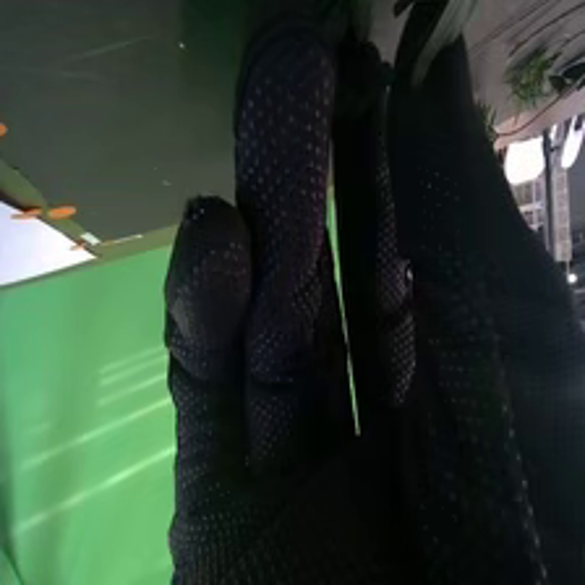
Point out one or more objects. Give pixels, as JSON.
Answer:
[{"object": "green leaf", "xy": [450, 30]}]

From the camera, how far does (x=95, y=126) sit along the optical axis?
0.117m

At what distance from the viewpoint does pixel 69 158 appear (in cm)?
13.0

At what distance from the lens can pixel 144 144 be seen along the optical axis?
14.0 cm

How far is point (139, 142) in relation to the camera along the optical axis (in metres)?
0.136

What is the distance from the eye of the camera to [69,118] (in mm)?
108

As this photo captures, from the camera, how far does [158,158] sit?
0.154m

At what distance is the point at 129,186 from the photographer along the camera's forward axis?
0.571ft
